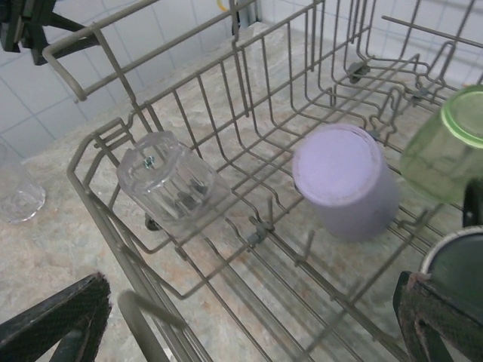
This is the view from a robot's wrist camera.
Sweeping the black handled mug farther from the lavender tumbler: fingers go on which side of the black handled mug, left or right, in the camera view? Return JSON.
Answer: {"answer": "left"}
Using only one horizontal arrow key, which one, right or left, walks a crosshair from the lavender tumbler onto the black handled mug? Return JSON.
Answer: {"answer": "right"}
